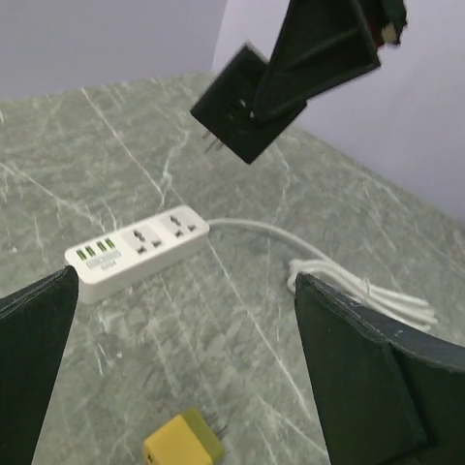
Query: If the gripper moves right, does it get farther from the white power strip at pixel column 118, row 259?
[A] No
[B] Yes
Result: B
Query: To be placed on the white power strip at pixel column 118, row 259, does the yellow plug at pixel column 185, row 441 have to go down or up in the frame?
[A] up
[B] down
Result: A
